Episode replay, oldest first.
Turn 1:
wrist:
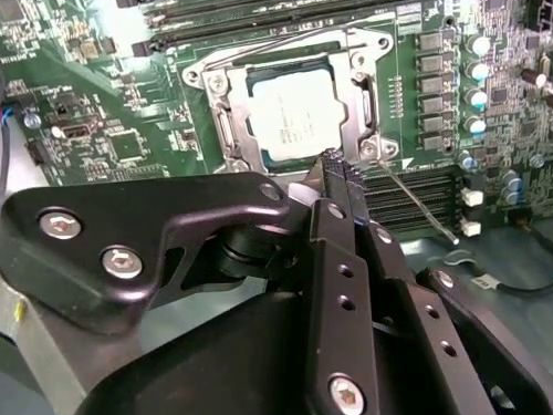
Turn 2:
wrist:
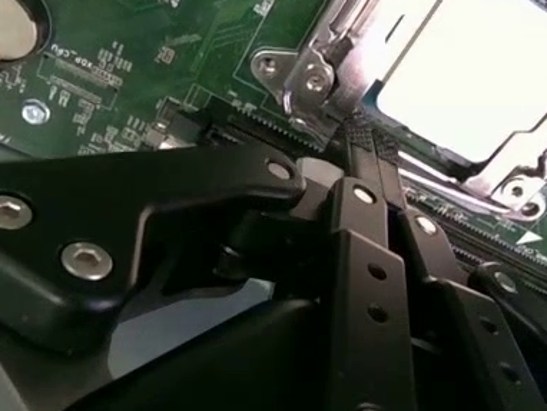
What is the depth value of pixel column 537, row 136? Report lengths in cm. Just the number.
15.4
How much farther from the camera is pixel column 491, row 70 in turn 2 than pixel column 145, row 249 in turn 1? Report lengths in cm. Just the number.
6.5
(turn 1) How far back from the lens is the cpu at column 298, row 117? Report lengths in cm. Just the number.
21.9
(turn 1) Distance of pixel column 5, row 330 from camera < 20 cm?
yes
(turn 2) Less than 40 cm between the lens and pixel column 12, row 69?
yes
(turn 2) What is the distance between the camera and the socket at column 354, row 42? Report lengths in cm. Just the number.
14.3
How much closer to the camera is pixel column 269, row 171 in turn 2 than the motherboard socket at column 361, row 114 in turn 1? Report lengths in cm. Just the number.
10.7
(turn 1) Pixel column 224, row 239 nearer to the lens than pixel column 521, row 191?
yes
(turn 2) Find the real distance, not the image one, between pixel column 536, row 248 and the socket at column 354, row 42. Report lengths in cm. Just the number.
9.7
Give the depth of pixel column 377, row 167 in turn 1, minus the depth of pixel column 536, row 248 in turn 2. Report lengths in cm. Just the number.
5.7
